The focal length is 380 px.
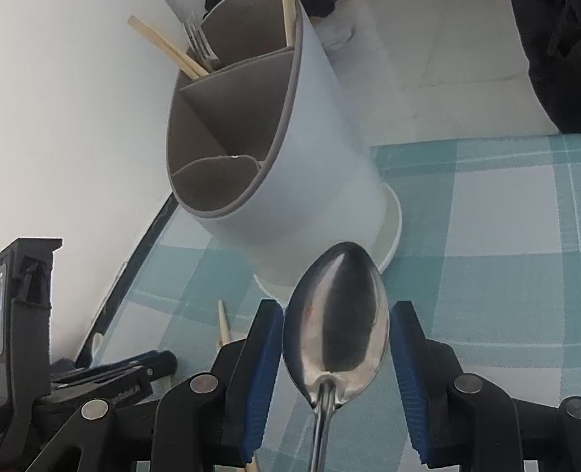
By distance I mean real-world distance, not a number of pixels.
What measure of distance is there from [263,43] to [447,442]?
0.210 meters

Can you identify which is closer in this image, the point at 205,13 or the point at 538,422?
the point at 538,422

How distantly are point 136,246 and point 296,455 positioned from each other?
3.626ft

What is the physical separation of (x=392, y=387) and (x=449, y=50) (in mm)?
1293

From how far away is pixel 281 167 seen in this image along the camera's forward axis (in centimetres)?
16.5

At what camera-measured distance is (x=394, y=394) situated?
0.188 m

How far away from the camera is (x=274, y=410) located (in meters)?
0.218

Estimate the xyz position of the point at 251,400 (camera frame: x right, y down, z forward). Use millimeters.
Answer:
(-9, 37, 78)

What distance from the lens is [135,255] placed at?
1.154 metres

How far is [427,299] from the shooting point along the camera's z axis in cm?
21.3

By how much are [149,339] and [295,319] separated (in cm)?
24.4

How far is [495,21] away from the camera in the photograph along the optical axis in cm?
112.1

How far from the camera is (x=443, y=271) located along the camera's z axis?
0.218 m

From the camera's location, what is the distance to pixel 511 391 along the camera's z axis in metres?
0.154

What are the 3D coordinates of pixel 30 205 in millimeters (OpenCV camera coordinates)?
(-741, -73, 878)

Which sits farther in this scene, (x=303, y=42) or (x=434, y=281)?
(x=434, y=281)

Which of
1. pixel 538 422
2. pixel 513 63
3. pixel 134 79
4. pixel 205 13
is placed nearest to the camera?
pixel 538 422

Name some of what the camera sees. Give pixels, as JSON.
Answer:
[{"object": "holder", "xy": [266, 157]}]
